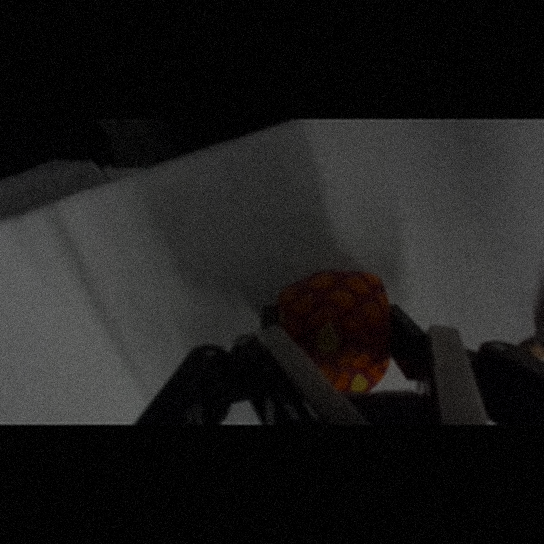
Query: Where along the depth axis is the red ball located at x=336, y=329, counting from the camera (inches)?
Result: 5.0 inches
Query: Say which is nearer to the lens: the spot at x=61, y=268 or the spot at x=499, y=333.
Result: the spot at x=61, y=268
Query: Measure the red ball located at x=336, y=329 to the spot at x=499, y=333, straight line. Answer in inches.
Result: 5.4 inches
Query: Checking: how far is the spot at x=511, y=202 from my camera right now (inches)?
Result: 6.7 inches
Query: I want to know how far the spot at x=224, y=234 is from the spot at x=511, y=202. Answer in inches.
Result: 6.6 inches
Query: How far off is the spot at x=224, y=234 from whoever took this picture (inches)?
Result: 6.6 inches
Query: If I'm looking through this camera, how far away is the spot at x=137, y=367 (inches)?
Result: 7.2 inches
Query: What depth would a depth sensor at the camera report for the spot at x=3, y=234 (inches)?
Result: 6.3 inches
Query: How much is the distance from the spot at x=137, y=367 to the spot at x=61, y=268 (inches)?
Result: 2.9 inches
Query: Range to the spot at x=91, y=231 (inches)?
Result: 6.4 inches
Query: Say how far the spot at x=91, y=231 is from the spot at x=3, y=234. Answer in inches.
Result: 1.8 inches
